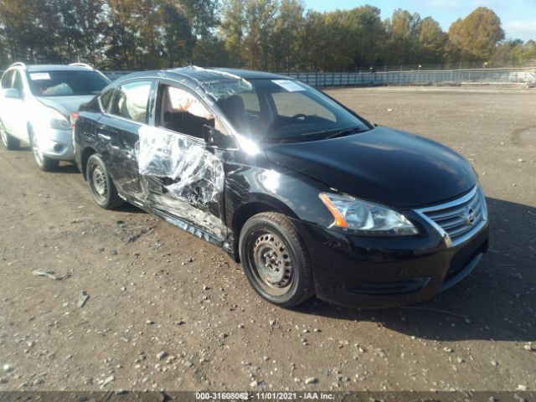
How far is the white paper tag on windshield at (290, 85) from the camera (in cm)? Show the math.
Edge pixels: (271, 80), (306, 90)
Actual span: about 38.8 cm
Span in pixels = sqrt((306 - 271)^2 + (90 - 80)^2) = 36 px
Focal length: about 410 px
Depth = focal length * actual span / span in pixels = 410 * 38.8 / 36 = 441.9 cm
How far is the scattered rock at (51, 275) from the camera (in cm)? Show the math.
Edge pixels: (31, 272), (69, 277)
Actual span: about 35.0 cm
Span in pixels = sqrt((69 - 31)^2 + (277 - 272)^2) = 38 px
Depth = focal length * actual span / span in pixels = 410 * 35.0 / 38 = 377.6 cm
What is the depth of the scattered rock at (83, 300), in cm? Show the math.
Edge pixels: (85, 290), (80, 308)
Actual span: about 14.7 cm
Span in pixels = sqrt((85 - 80)^2 + (308 - 290)^2) = 19 px
Depth = focal length * actual span / span in pixels = 410 * 14.7 / 19 = 317.2 cm
